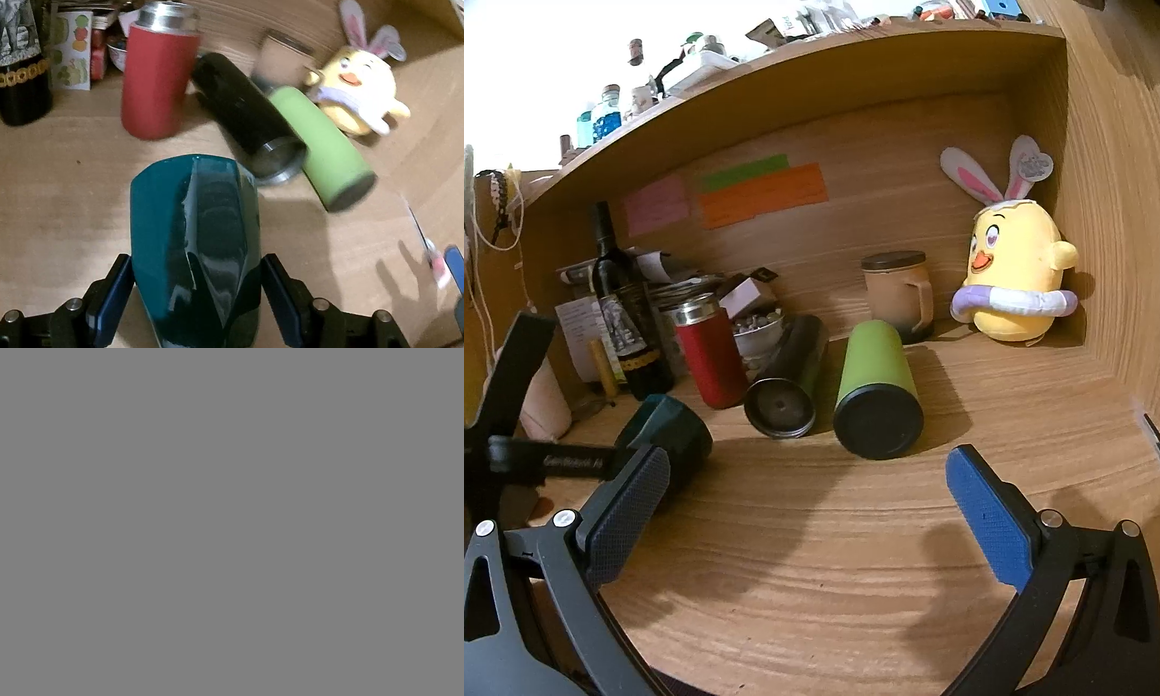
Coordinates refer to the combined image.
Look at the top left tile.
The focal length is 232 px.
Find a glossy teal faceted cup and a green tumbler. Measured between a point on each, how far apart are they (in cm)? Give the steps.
Glossy teal faceted cup: pixel (195, 254), depth ≈ 8.9 cm
Green tumbler: pixel (327, 152), depth ≈ 20.2 cm
Offset in the image plane ≈ 14.7 cm
Depth offset = 20.2 − 8.9 = 11.3 cm
Total distance = √(offset in the image plane² + depth offset²) = √(14.7² + 11.3²) = 18.5 cm
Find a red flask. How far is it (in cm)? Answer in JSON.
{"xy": [157, 76], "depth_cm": 16.3}
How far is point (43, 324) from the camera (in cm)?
6.4
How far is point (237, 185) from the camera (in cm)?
10.5
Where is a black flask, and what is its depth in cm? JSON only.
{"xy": [247, 118], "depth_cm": 19.1}
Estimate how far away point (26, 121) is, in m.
0.188
